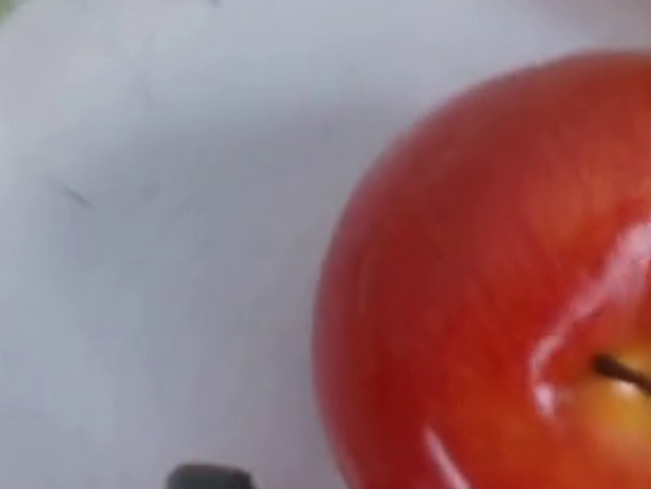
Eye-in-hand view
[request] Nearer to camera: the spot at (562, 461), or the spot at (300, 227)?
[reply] spot at (562, 461)
